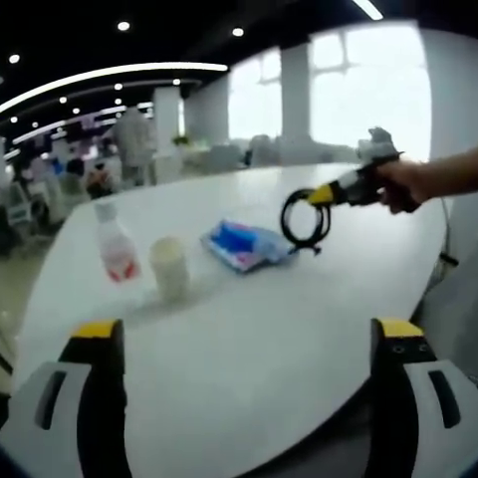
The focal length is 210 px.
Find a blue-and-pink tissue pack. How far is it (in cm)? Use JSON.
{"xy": [246, 248], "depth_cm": 42.9}
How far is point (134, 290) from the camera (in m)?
0.337
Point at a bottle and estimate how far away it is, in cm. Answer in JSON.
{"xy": [118, 249], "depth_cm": 25.0}
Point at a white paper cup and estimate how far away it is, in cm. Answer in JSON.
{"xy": [168, 263], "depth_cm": 28.5}
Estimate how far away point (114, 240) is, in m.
0.246
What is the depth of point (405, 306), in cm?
27.5
